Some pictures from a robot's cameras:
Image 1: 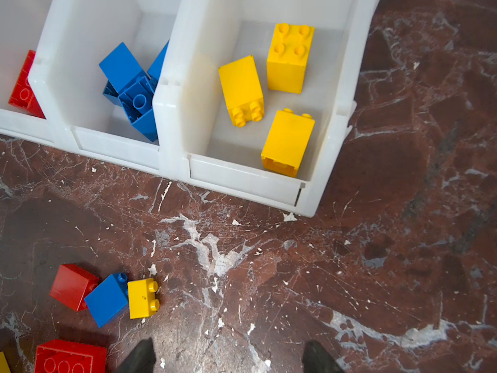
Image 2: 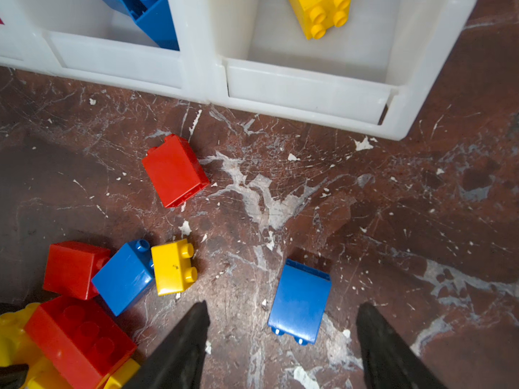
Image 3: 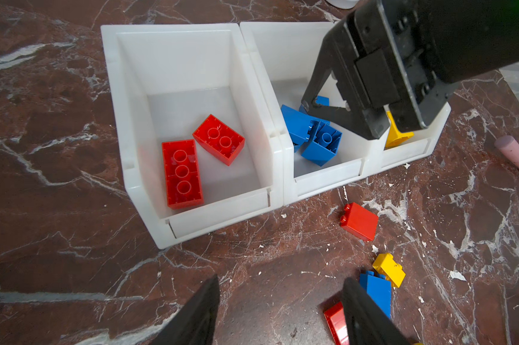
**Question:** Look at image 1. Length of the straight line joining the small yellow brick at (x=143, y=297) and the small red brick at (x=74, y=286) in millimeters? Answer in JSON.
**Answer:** {"estimate_mm": 77}

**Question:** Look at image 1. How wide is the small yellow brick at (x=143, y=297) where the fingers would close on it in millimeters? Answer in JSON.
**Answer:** {"estimate_mm": 25}

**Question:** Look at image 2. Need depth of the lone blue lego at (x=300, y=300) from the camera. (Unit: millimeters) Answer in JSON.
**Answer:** {"estimate_mm": 154}

